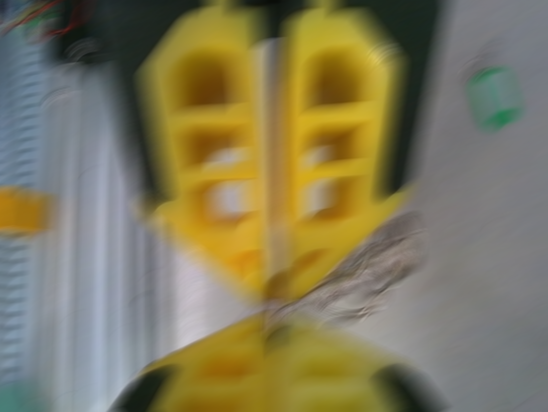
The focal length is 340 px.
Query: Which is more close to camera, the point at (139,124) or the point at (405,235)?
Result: The point at (139,124)
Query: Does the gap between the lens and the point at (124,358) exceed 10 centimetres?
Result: Yes
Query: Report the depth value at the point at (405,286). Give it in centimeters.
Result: Approx. 24.7 centimetres
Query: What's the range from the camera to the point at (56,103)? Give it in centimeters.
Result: Approx. 30.8 centimetres
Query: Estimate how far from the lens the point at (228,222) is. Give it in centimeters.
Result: Approx. 7.4 centimetres
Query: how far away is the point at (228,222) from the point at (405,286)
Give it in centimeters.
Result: Approx. 21.2 centimetres
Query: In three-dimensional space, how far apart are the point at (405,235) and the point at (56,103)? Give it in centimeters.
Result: Approx. 32.6 centimetres
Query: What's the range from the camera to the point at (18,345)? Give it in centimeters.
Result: Approx. 27.3 centimetres
